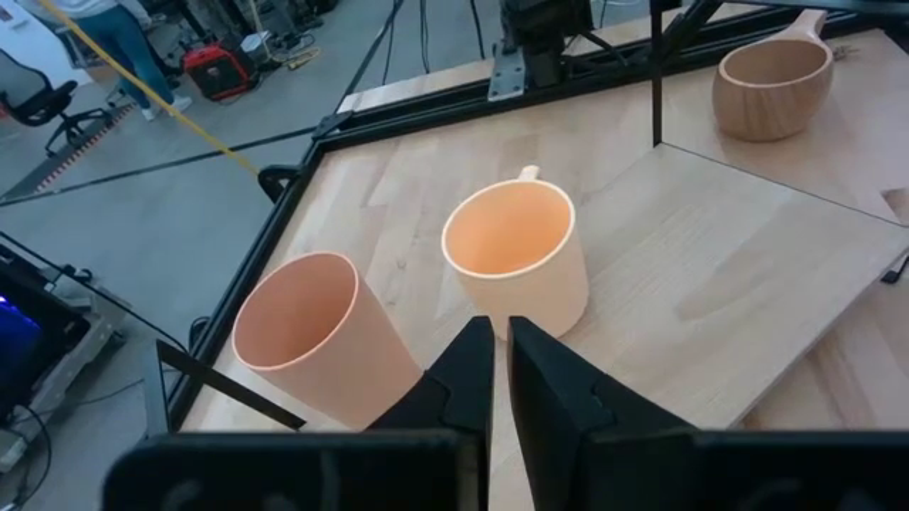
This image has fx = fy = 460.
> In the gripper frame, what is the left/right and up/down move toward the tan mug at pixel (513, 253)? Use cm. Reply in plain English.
You'd move 3.0 cm to the right and 5.8 cm down.
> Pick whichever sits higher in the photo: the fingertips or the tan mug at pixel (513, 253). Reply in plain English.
The tan mug at pixel (513, 253) is higher in the photo.
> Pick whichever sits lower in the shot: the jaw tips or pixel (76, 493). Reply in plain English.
In the shot, pixel (76, 493) appears lower than the jaw tips.
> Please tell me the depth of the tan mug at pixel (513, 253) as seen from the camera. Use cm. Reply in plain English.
It's about 34.4 cm away.
